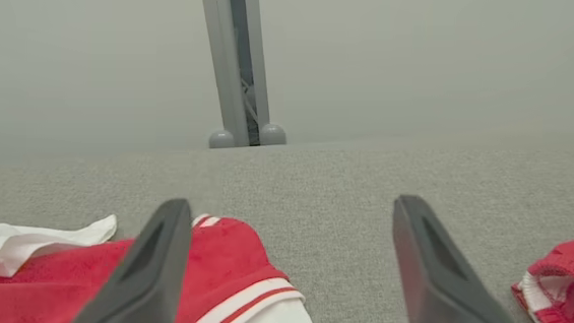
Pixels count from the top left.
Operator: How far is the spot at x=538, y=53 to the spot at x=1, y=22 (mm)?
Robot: Around 735 mm.
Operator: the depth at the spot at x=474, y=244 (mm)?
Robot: Estimated at 310 mm.
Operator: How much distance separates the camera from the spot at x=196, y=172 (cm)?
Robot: About 41.5 cm from the camera.
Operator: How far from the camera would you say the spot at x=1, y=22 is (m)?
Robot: 0.664 m or so.
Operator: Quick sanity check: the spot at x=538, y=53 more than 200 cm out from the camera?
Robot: Nope
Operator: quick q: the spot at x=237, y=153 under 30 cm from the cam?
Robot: Nope
